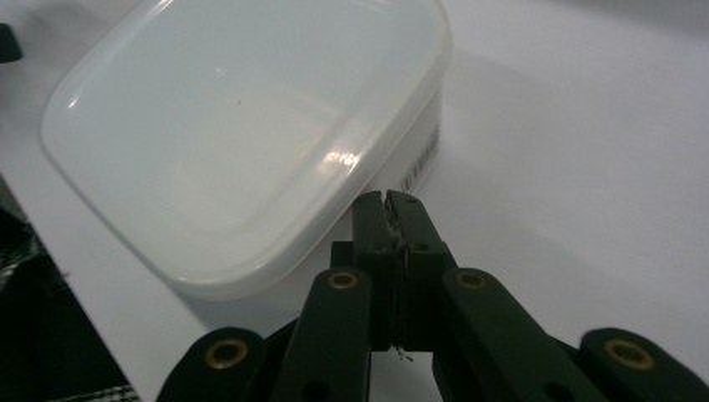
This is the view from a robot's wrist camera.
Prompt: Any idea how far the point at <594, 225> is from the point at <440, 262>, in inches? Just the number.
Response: 3.7

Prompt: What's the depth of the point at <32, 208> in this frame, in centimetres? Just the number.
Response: 20.8

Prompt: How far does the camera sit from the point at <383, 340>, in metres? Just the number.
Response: 0.078

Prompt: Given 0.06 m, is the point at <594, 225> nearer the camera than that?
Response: no

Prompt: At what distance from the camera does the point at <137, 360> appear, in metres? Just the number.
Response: 0.157

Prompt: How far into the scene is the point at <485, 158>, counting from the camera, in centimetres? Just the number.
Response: 15.8

